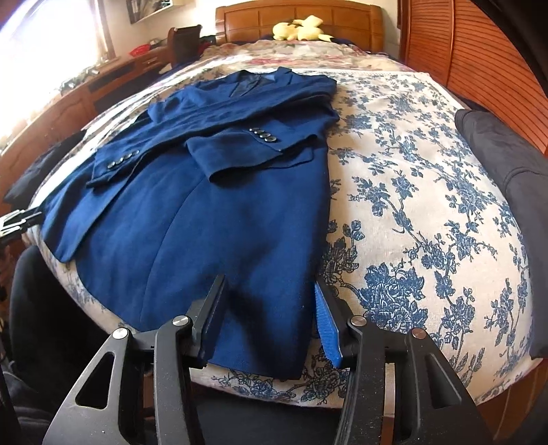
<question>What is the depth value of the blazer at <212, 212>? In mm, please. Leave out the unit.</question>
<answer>167</answer>
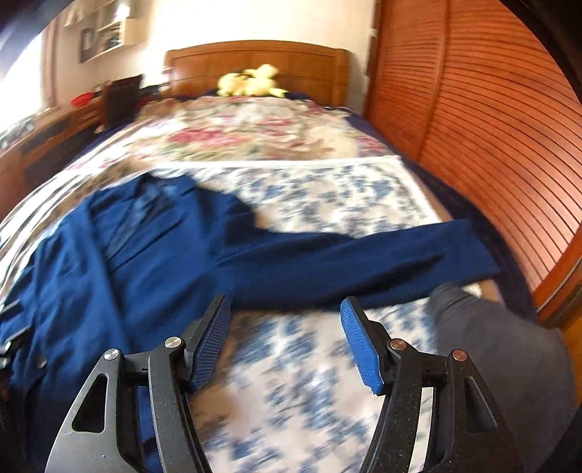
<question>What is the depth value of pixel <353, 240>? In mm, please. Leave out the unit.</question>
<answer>327</answer>
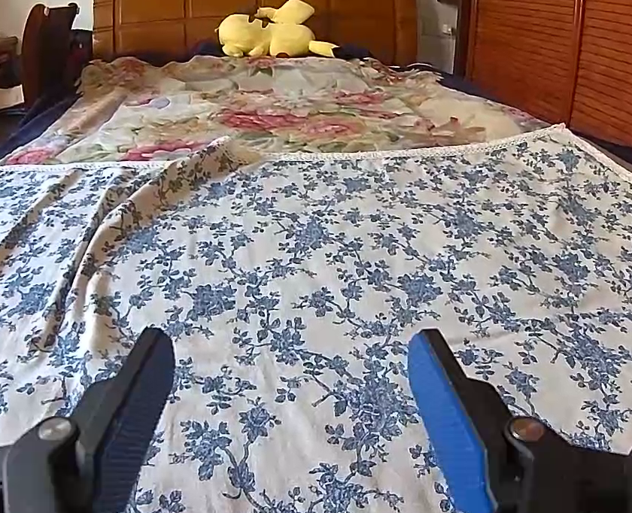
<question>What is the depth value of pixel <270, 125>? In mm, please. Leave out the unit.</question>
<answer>1104</answer>
